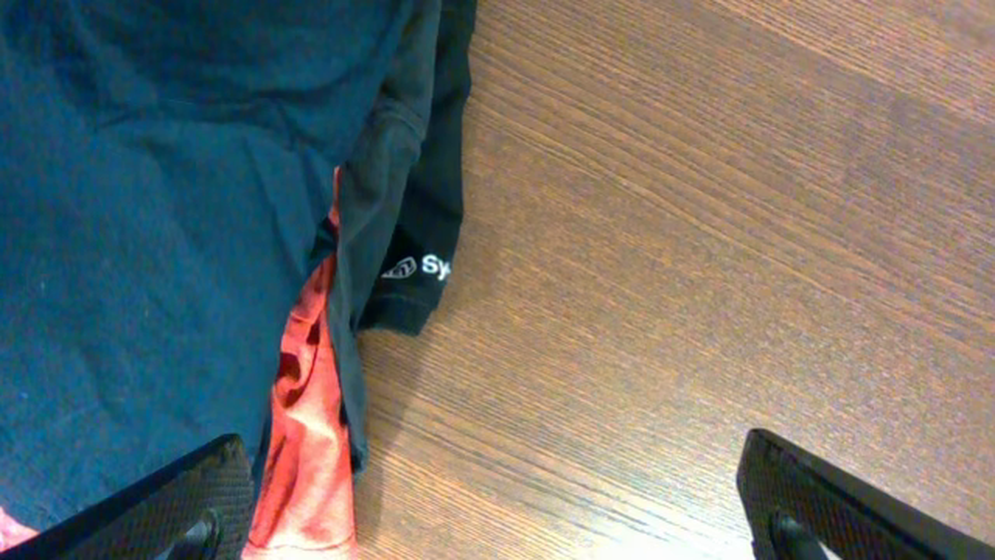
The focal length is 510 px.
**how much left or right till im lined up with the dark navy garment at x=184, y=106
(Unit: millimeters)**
left by 124 mm

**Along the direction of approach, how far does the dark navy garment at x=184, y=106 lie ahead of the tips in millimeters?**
approximately 137 mm

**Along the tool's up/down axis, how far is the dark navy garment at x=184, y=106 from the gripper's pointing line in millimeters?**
up by 47 mm

